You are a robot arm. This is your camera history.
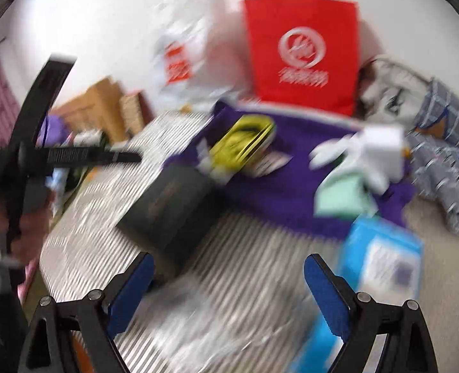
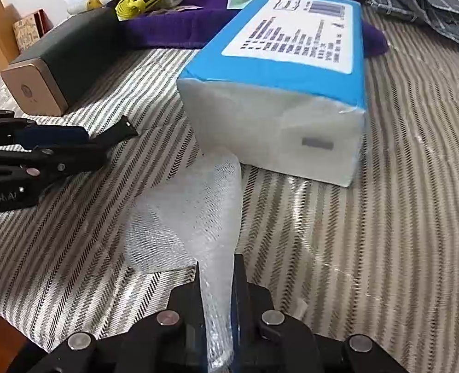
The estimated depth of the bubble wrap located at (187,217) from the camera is 136 mm.
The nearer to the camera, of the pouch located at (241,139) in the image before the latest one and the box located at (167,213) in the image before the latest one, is the box.
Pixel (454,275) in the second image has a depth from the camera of 109 mm.
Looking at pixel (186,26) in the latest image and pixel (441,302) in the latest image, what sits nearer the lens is pixel (441,302) in the latest image.
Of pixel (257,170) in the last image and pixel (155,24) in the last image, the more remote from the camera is pixel (155,24) in the last image.
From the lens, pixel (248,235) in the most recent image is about 142 mm away.
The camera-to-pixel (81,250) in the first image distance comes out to 253 mm.
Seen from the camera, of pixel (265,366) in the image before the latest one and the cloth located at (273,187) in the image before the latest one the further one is the cloth located at (273,187) in the image before the latest one.
